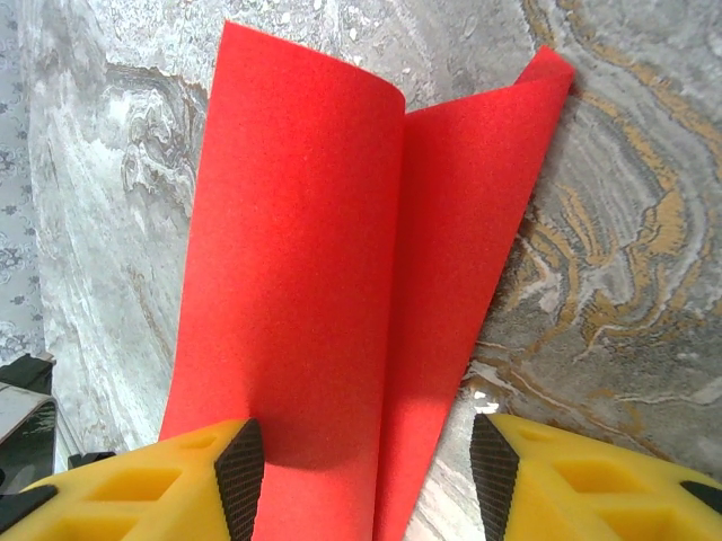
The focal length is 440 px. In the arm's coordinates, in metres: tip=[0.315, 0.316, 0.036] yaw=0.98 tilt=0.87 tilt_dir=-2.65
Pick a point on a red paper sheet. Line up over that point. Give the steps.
Red paper sheet: at (291, 333)
Going straight down, the gripper lands at: (415, 415)
Error right in the image: about -0.007 m
Error up in the image: about 0.024 m
Image right, in the arm's axes = (cos(yaw), sin(yaw)) = (cos(0.98), sin(0.98)) = (0.557, 0.830)
Image up, in the arm's axes = (-sin(yaw), cos(yaw)) = (-0.830, 0.557)
Move = error right * image right + error up * image up = -0.007 * (0.557, 0.830) + 0.024 * (-0.830, 0.557) = (-0.024, 0.008) m
Target = tip + move = (0.315, 0.316) + (-0.024, 0.008) = (0.291, 0.324) m
Length of the move = sqrt((-0.024)^2 + 0.008^2) = 0.025 m
Lined up before the move (within 0.02 m)? 0.025 >= 0.02, so no
